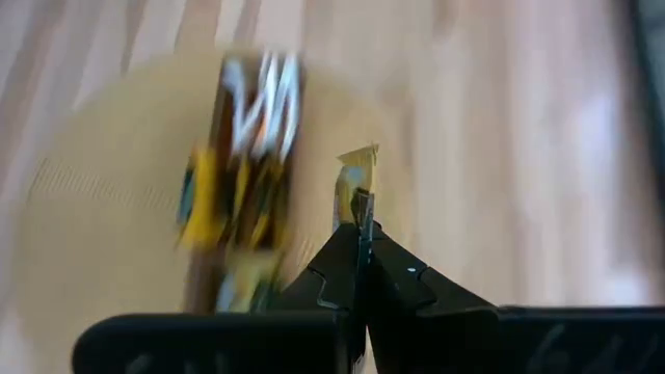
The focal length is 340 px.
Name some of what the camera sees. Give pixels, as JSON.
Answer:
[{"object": "yellow-green sachet", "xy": [353, 180]}]

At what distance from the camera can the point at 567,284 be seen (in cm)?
29.9

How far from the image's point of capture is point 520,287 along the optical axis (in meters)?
0.298

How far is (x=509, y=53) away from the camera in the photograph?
0.363 metres

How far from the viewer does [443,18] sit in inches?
14.78

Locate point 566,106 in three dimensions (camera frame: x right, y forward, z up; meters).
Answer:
(0.245, 0.346, 0.081)

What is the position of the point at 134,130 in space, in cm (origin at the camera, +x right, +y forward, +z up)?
(-19.8, 33.8, 5.5)

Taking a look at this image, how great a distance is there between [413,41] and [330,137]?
5.76 inches

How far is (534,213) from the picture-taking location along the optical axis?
1.038 ft

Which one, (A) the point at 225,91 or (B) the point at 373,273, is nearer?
(B) the point at 373,273

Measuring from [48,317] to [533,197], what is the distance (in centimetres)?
45.4

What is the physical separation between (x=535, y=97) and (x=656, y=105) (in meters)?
0.113

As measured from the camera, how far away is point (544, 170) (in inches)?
12.90

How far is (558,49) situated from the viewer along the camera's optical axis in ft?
1.197

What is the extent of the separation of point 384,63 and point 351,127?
0.083 m

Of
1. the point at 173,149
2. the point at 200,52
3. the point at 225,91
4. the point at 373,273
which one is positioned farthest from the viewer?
the point at 200,52

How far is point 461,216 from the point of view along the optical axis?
31.6 cm

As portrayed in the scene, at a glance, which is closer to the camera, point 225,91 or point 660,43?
point 225,91
